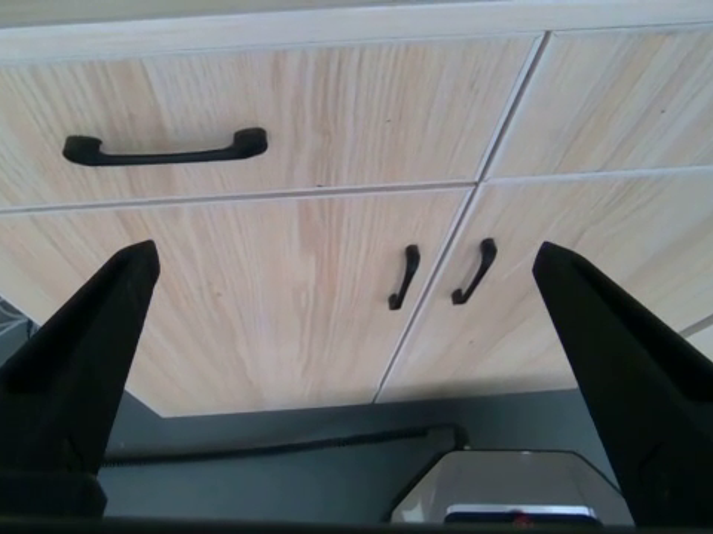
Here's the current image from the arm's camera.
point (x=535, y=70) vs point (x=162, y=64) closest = point (x=162, y=64)
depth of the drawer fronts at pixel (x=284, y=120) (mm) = 311
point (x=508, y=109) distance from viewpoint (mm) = 328
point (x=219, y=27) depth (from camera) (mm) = 248
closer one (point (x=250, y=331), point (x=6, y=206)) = point (x=6, y=206)
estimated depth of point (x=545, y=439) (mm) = 1060
